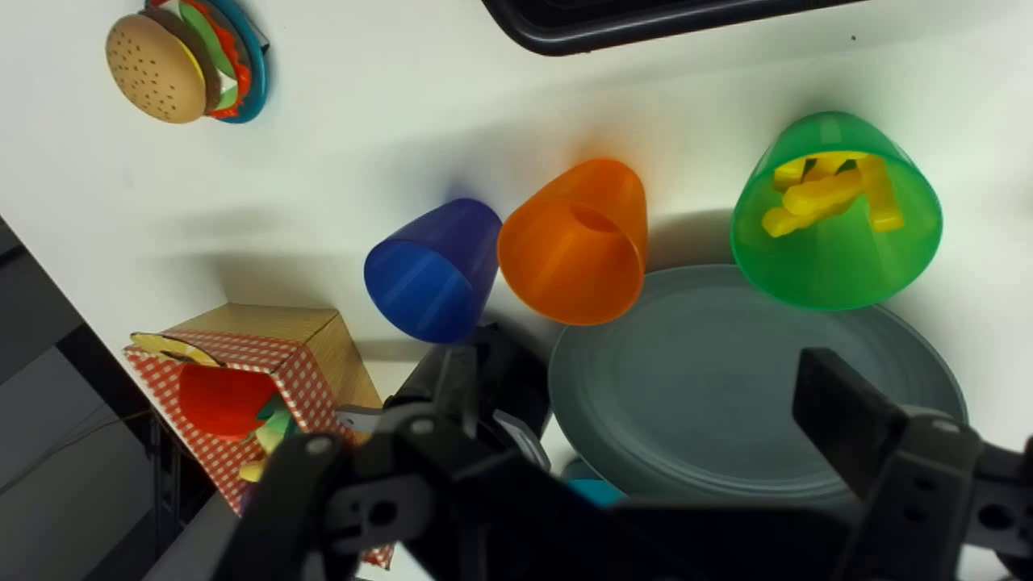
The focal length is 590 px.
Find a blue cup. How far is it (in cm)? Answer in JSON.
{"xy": [427, 282], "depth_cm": 41.9}
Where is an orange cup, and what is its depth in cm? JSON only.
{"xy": [576, 258], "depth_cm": 35.9}
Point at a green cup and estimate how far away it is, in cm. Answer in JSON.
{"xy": [838, 262], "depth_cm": 27.9}
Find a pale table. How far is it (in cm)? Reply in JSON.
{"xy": [347, 113], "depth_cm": 40.3}
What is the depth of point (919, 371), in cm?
32.5
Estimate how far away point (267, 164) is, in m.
0.46
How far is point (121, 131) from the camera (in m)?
0.50
